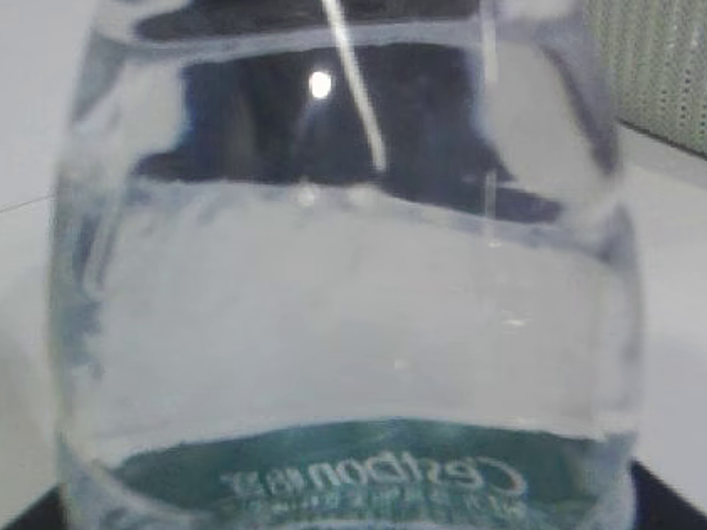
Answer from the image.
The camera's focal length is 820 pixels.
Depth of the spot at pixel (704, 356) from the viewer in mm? Around 295 millimetres
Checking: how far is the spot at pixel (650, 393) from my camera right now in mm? Around 280 millimetres
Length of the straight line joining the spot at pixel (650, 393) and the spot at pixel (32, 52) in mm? Around 424 millimetres
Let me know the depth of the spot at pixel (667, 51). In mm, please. Around 397 millimetres
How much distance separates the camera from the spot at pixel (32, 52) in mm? Around 518 millimetres
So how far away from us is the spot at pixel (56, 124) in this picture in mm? Around 438 millimetres
